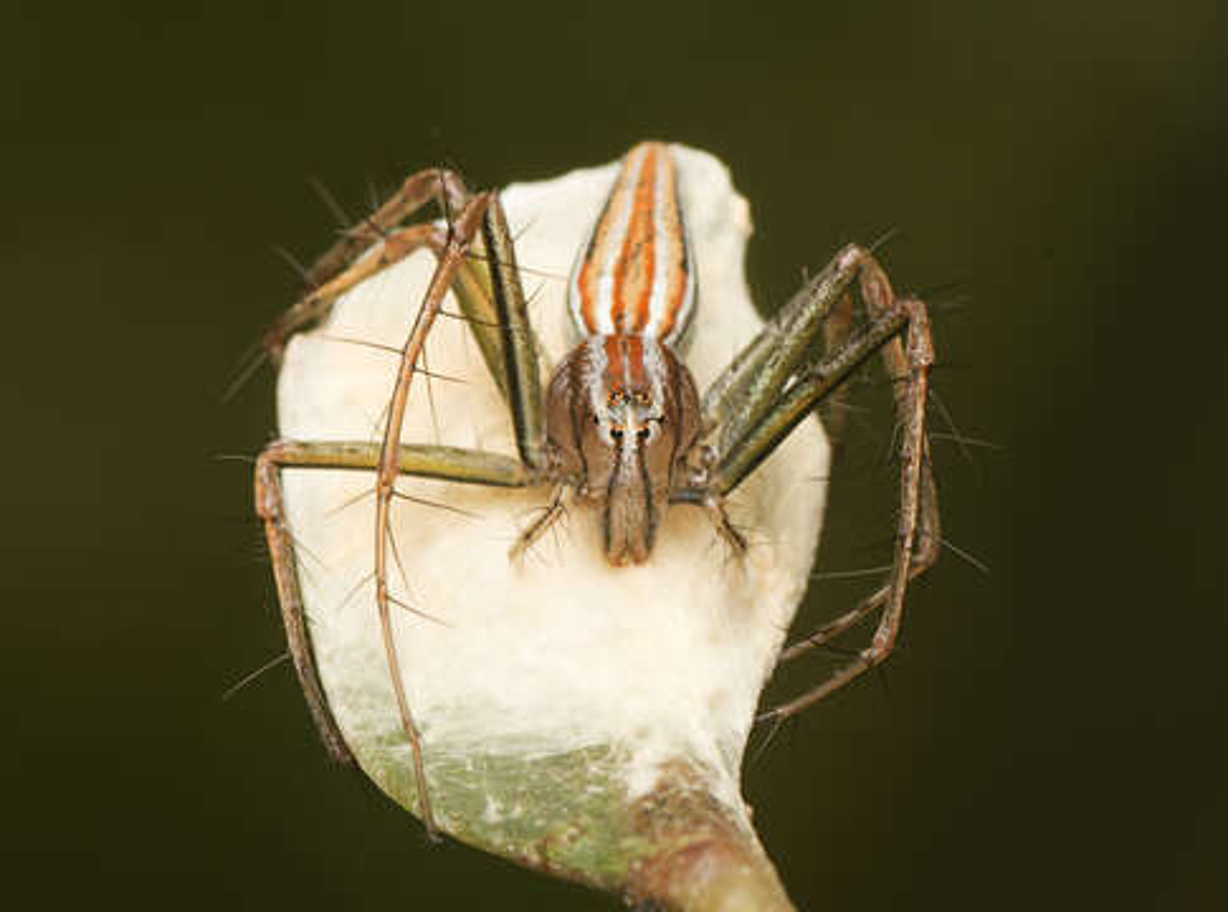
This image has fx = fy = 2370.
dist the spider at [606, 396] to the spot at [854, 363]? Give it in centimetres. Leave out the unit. 0.6
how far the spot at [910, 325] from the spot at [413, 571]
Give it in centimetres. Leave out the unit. 1.3
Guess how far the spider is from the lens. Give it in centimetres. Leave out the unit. 5.6
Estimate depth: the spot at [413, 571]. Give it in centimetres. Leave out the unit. 5.4
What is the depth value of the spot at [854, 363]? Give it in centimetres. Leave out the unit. 5.6
